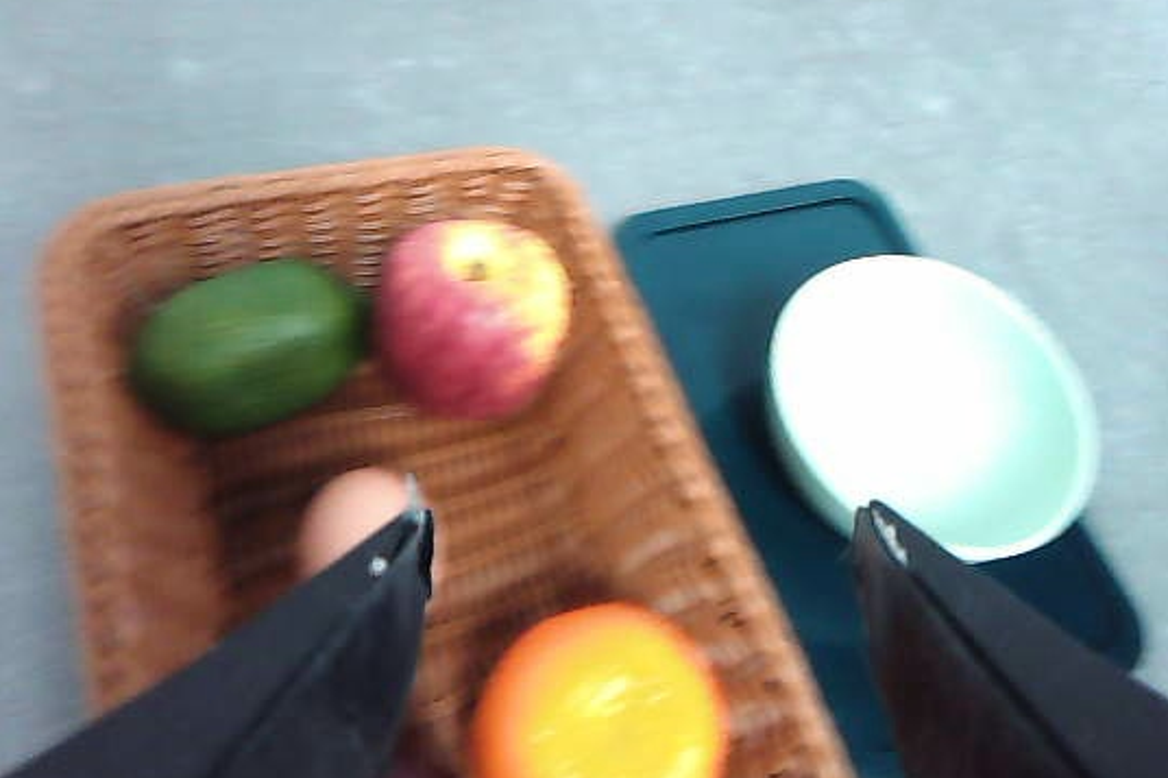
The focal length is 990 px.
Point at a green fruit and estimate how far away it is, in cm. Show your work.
Position in the image: (247, 343)
Endpoints: (227, 270), (277, 419)
Size in the image = sqrt((277 - 227)**2 + (419 - 270)**2) = 157 px
Physical size ~ 5.5 cm
Distance from the camera = focal length * physical size / size in the image = 990 * 5.5 / 157 = 34.7 cm
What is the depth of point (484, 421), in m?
0.40
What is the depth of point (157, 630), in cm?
29.9
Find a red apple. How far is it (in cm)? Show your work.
Position in the image: (476, 314)
Endpoints: (373, 319), (572, 319)
Size in the image = 572 - 373 = 199 px
Physical size ~ 7.3 cm
Distance from the camera = focal length * physical size / size in the image = 990 * 7.3 / 199 = 36.3 cm
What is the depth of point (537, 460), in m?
0.40
